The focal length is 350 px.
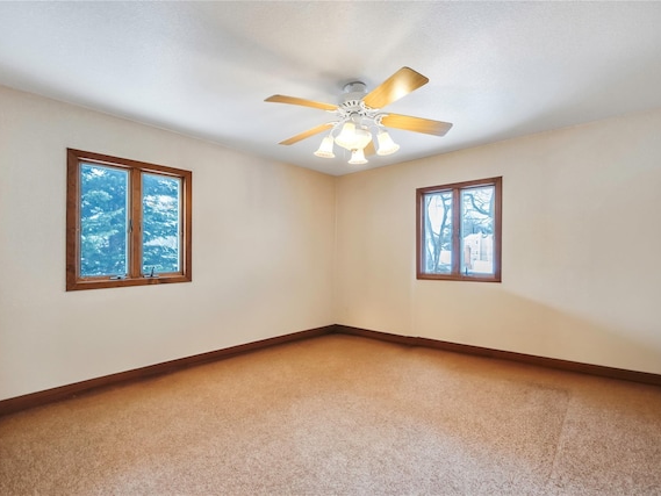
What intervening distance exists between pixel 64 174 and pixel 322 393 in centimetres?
275

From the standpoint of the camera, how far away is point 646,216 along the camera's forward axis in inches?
122

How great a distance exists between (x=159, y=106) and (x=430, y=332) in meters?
3.78

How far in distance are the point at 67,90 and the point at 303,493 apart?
3.13m

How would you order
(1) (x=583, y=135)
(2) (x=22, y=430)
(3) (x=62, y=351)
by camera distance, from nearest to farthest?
(2) (x=22, y=430) → (3) (x=62, y=351) → (1) (x=583, y=135)

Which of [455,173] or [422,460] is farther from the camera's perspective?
[455,173]

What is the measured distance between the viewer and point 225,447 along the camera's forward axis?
6.85 feet

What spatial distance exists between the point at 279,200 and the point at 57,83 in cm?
252

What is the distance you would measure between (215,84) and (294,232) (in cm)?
250

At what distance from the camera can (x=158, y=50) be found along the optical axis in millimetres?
2100

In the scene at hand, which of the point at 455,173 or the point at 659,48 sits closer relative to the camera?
the point at 659,48

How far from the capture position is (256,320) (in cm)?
429

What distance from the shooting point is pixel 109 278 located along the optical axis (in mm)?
3126

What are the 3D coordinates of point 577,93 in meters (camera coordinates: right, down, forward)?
(1.89, -1.18, 2.68)

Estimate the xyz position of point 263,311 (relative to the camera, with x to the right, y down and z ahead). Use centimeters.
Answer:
(-85, 80, 438)

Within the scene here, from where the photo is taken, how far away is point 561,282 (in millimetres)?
3489

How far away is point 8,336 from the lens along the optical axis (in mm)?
2558

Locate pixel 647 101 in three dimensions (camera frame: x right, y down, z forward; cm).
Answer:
(259, -120, 288)

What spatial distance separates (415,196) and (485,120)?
1456 millimetres

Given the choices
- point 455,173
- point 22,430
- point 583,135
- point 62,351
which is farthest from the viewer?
point 455,173

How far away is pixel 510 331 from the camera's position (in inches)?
149

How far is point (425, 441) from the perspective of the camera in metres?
2.15
